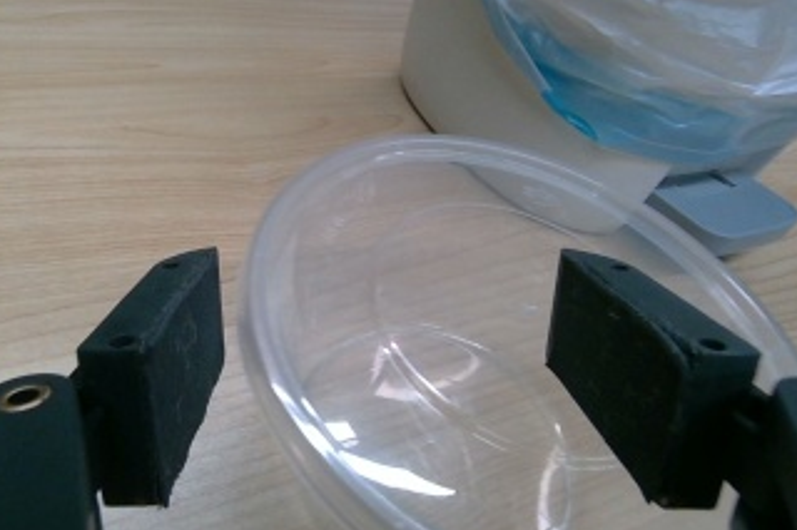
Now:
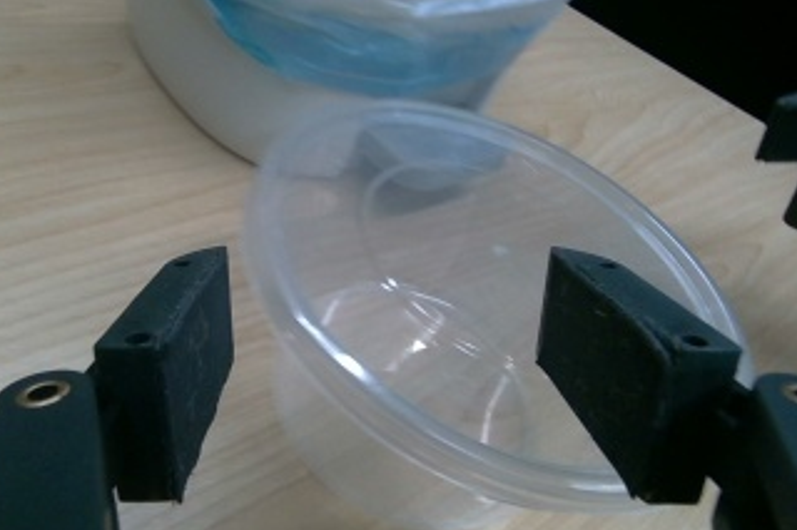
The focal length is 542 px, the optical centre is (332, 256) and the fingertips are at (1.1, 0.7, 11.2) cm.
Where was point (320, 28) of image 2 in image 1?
[652, 105]
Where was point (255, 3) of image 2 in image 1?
[592, 82]
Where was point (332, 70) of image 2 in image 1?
[649, 141]
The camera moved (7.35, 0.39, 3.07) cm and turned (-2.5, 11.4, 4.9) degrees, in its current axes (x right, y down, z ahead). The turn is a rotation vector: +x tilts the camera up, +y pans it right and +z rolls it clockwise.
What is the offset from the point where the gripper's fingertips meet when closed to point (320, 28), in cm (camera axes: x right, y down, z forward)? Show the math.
Match in image 1: (652, 105)
Lens distortion: small
Corrected for the turn = (652, 105) rotated by (2.5, -11.4, -4.9) degrees = (510, 73)
Parallax in x = 510 − 320 = 190 px
Pixels from centre = 510 − 332 = 178 px
Depth = (focal length × move right − pixels from centre × move ahead) ÷ parallax = (542 × 7.35 − 178 × 3.07) ÷ 190 = (3983.7 − 546.46) ÷ 190 = 3437.24 ÷ 190 = 18.1 cm
Right of the camera = (x − centre x) × depth ÷ focal length = (320 − 332) × 18.1 ÷ 542 = -0.4 cm
Down from the camera = (y − centre y) × depth ÷ focal length = (28 − 256) × 18.1 ÷ 542 = -7.6 cm
From the fingertips = (right, down, depth) − fingertips = (-0.4, -7.6, 18.1) − (1.1, 0.7, 11.2) = (-1.5, -8.3, 6.9) cm
Between the fingers? no
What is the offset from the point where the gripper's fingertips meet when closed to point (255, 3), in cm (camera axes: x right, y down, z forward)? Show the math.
Match in image 1: (592, 82)
Lens distortion: small
Corrected for the turn = (592, 82) rotated by (2.5, -11.4, -4.9) degrees = (457, 52)
Parallax in x = 457 − 255 = 202 px
Pixels from centre = 457 − 332 = 125 px
Depth = (focal length × move right − pixels from centre × move ahead) ÷ parallax = (542 × 7.35 − 125 × 3.07) ÷ 202 = (3983.7 − 383.75) ÷ 202 = 3599.95 ÷ 202 = 17.8 cm
Right of the camera = (x − centre x) × depth ÷ focal length = (255 − 332) × 17.8 ÷ 542 = -2.5 cm
Down from the camera = (y − centre y) × depth ÷ focal length = (3 − 256) × 17.8 ÷ 542 = -8.3 cm
From the fingertips = (right, down, depth) − fingertips = (-2.5, -8.3, 17.8) − (1.1, 0.7, 11.2) = (-3.6, -9.0, 6.6) cm
Between the fingers? no
